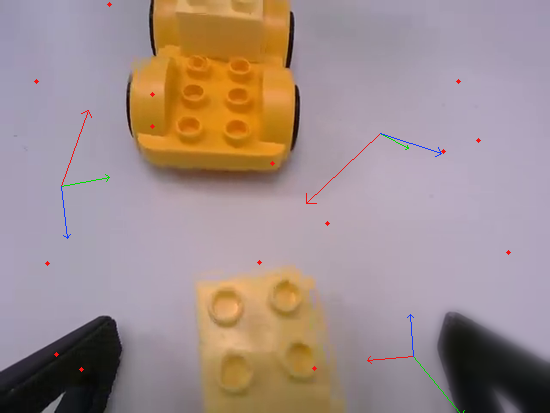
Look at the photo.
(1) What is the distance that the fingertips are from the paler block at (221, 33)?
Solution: 11.0 cm
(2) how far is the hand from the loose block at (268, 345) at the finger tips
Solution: 0.6 cm
